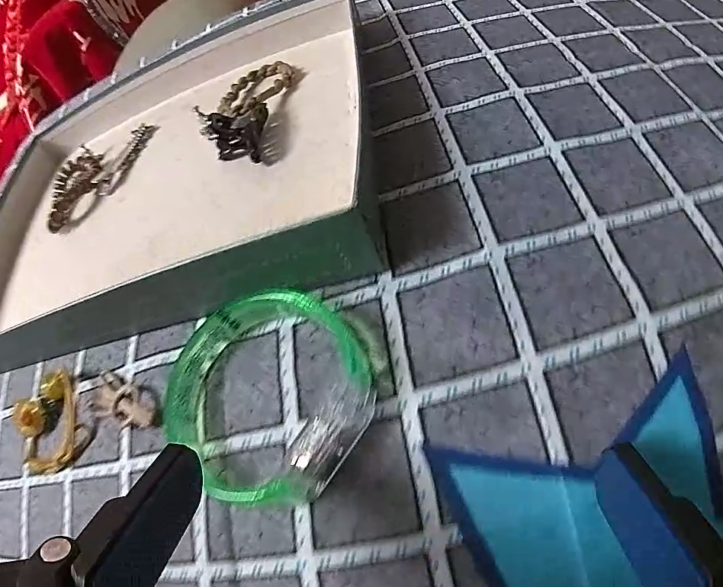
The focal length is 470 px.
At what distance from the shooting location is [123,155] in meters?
0.27

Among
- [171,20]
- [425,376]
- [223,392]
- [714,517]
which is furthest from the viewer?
[171,20]

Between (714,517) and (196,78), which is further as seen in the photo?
(196,78)

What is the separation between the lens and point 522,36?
0.23m

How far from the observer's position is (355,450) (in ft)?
0.45

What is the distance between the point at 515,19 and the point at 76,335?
0.959 ft

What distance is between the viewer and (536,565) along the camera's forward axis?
10.4 cm

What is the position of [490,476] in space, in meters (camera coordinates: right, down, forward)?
(0.036, 0.051, 0.121)

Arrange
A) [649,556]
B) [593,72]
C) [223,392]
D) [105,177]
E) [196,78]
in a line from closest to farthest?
[649,556] → [223,392] → [593,72] → [105,177] → [196,78]

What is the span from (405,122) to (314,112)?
0.174 feet

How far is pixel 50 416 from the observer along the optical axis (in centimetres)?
18.8

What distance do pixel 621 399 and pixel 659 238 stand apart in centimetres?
6.2

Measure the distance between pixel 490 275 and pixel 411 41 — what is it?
0.17 m

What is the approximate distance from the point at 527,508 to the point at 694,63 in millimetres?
235

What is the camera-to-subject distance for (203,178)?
232mm

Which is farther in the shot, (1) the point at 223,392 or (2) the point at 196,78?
(2) the point at 196,78

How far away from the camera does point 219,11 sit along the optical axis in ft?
2.08

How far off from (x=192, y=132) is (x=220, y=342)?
6.24 inches

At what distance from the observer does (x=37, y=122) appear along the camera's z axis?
732 millimetres

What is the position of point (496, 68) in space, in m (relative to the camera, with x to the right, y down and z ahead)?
(0.067, -0.116, 0.214)

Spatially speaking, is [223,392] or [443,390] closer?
[443,390]

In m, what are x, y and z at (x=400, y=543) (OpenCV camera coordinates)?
(0.010, 0.070, 0.119)

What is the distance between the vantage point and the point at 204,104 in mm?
280
